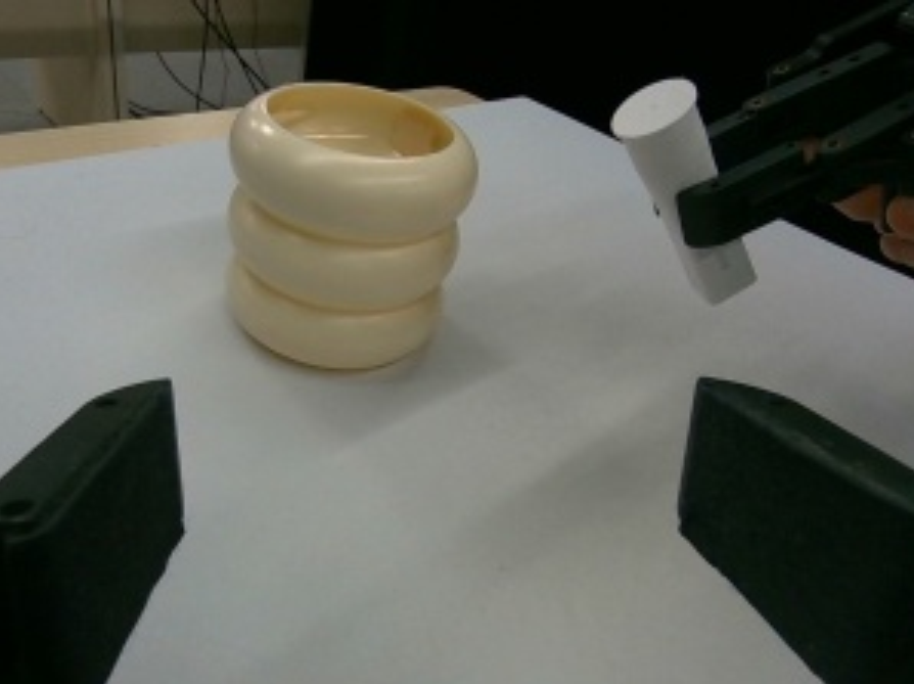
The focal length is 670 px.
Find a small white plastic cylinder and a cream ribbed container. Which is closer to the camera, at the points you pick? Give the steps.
Small white plastic cylinder: pixel (657, 127), depth: about 21.1 cm
Cream ribbed container: pixel (354, 167), depth: about 24.6 cm
Compare the depths: 21.1 < 24.6
Closer to the camera: small white plastic cylinder
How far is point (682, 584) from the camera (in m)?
0.249
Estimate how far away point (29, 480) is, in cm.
7.1
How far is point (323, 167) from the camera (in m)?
0.246
